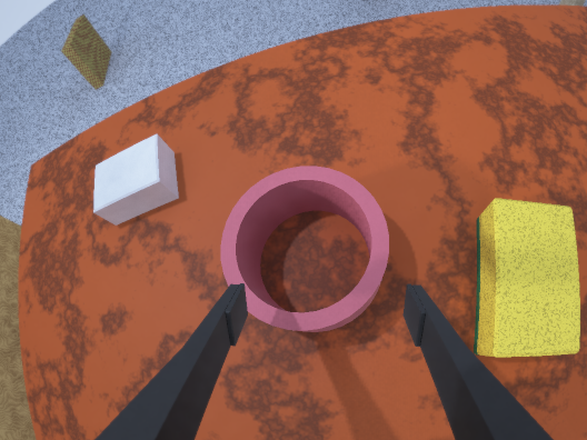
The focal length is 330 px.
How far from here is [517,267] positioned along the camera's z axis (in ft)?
0.510

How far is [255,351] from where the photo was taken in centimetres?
20.7

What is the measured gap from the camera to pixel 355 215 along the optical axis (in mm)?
201

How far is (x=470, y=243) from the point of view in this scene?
0.202 m

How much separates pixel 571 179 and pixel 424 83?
0.156 metres

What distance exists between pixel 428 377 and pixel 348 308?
8.2cm

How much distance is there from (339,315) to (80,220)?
27.1cm

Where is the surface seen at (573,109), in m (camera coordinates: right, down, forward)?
(0.266, -0.109, 0.218)

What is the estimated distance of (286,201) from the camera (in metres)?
0.213

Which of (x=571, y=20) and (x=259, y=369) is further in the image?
(x=571, y=20)

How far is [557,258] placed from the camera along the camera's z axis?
15.1 cm

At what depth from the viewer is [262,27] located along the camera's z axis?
4.863 ft

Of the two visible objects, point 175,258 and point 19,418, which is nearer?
point 175,258

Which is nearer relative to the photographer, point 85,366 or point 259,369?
point 259,369

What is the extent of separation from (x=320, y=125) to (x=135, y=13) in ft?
8.251

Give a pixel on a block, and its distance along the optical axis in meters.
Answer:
(135, 181), 0.236 meters

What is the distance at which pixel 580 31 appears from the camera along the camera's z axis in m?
0.250

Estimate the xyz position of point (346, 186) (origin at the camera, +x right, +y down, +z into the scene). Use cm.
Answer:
(3.0, -1.9, 18.3)

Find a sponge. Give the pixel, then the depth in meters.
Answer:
[527,280], 0.151 meters
